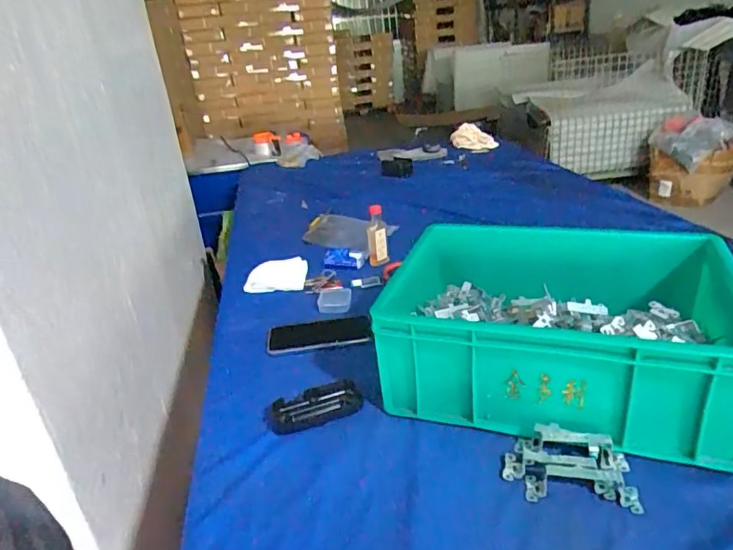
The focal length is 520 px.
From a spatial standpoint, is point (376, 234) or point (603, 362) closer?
point (603, 362)

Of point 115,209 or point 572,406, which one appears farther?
point 115,209

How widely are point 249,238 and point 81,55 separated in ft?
1.984

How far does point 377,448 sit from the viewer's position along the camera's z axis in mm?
594

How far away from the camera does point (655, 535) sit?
1.535 feet

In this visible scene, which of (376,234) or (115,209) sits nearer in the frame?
(376,234)

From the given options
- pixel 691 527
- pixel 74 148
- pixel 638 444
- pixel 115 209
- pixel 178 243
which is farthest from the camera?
pixel 178 243

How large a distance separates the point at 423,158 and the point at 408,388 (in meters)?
1.252

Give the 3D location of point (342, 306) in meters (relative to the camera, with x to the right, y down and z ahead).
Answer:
(-0.040, 0.053, 0.871)

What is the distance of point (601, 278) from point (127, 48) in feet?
3.661

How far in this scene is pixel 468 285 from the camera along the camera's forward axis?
0.744 metres

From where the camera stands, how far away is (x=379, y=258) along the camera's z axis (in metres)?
1.038

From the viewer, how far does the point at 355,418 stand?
25.19 inches

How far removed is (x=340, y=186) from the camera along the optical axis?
1550 mm

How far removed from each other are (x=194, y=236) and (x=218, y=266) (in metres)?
0.137

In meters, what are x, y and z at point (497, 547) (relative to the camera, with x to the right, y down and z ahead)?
(0.119, 0.248, 0.473)

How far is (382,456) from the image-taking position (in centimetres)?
58.5

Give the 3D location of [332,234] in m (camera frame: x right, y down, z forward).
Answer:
(-0.076, -0.091, 1.166)

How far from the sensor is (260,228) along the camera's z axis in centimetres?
150.8

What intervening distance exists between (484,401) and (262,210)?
1.091 m

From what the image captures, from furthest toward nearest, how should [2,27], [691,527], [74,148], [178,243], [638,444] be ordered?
1. [178,243]
2. [74,148]
3. [2,27]
4. [638,444]
5. [691,527]

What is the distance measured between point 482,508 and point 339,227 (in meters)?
0.759

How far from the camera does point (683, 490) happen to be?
0.507 m
